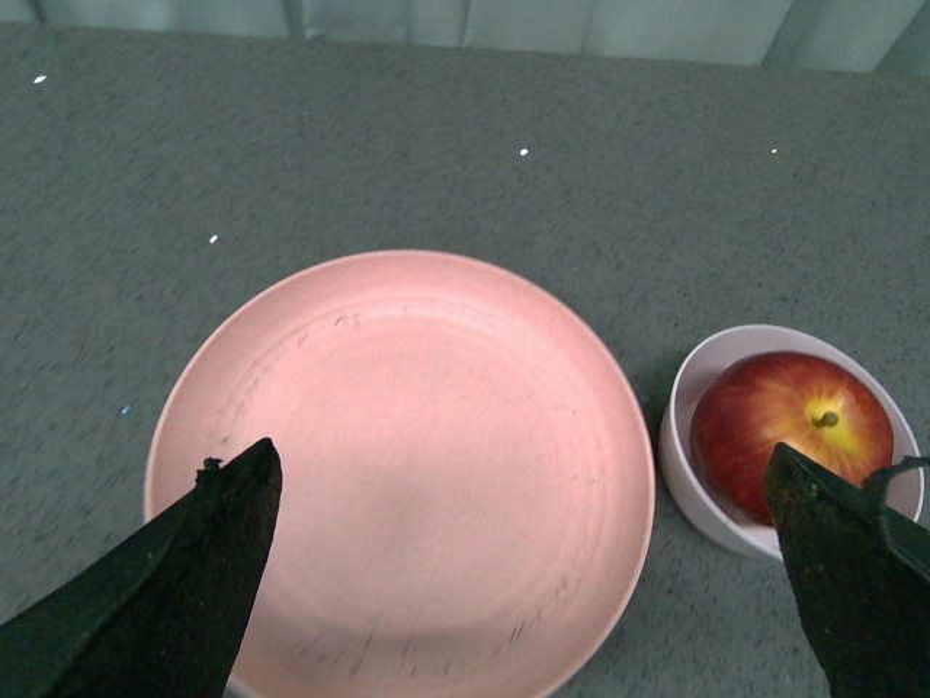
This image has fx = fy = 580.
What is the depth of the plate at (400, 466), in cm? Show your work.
Real span ~ 22.0 cm
Opposite edges: (146, 474), (654, 474)
Span in the image = 654 - 146 = 508 px
Depth = focal length * real span / span in the image = 580 * 22.0 / 508 = 25.1 cm
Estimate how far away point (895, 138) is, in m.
0.47
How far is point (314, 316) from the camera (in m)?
0.30
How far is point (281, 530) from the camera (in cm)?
25.7
